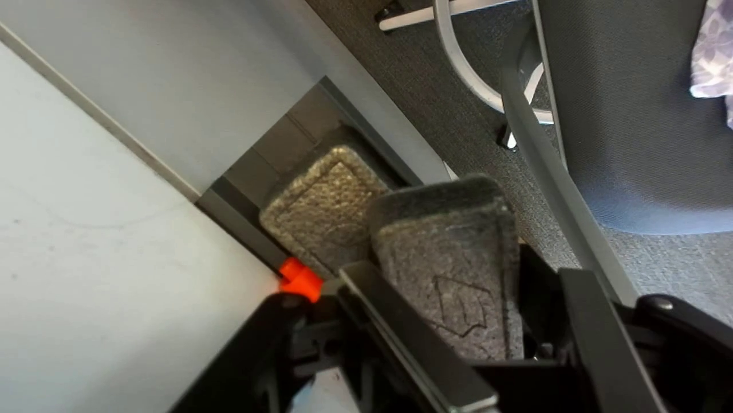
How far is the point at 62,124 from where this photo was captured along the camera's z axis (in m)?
0.15

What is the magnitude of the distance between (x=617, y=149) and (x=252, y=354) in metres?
0.33

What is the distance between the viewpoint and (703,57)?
287 mm

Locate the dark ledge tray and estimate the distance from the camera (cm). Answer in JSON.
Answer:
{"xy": [275, 144], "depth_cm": 17.9}

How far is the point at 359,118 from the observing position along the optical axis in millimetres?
176

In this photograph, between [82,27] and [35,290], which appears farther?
[82,27]

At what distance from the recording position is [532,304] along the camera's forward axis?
0.433ft

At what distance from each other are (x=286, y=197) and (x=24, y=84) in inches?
3.89

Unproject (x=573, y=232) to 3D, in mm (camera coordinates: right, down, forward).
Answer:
(124, 15, 254)

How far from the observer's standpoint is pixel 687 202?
13.39 inches

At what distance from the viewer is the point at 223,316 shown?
0.504ft

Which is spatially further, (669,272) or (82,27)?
(669,272)

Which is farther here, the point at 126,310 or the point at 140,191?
the point at 140,191

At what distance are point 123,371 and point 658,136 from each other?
363 millimetres

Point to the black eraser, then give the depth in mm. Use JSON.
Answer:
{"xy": [452, 270], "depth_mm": 136}

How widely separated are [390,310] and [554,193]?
20.7 centimetres

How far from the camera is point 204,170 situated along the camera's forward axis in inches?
8.04

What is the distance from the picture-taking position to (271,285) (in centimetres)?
18.8

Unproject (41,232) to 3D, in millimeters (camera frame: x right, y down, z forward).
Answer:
(-92, 7, 119)
